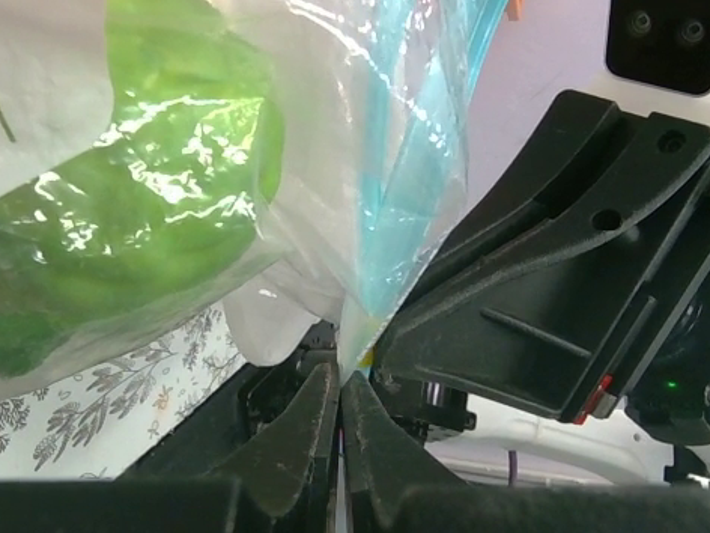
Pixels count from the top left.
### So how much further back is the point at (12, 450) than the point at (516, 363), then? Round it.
4 cm

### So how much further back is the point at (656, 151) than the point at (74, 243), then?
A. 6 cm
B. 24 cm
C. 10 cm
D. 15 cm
C

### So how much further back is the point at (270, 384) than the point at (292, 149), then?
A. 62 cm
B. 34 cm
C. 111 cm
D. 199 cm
B

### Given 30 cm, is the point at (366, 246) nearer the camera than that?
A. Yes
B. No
A

